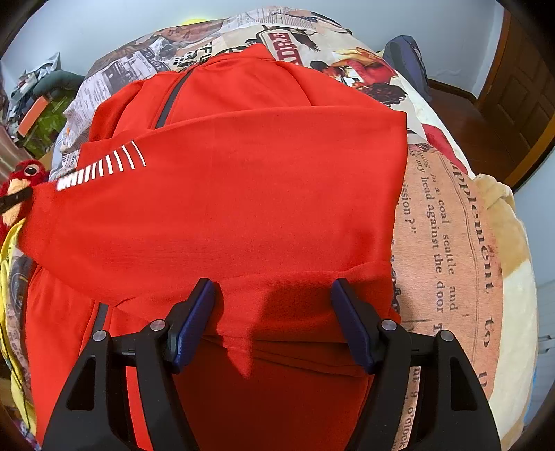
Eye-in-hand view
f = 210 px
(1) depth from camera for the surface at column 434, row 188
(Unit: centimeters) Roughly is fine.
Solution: 14 centimeters
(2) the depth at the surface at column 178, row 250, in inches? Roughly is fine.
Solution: 5 inches
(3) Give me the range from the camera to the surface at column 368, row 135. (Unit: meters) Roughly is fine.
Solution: 0.14 meters
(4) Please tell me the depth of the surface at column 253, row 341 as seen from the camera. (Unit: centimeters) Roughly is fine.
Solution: 10 centimeters
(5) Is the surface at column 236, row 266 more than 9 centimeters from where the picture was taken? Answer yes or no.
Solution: Yes
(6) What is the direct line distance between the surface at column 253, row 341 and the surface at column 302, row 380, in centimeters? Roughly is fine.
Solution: 3 centimeters
